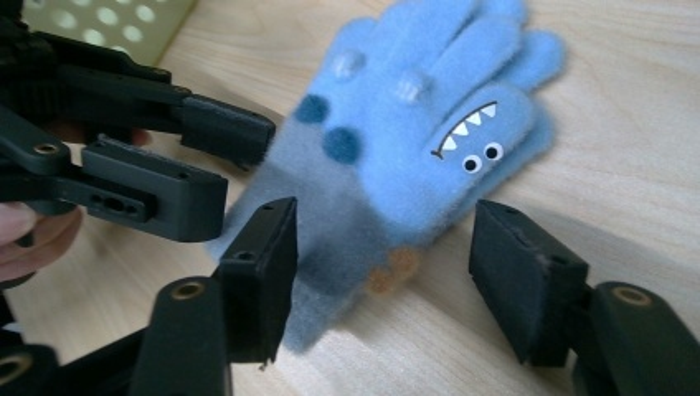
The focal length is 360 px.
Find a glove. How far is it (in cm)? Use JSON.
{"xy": [413, 157], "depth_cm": 11.8}
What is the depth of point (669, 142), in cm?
10.0
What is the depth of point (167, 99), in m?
0.151
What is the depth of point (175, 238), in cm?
11.2
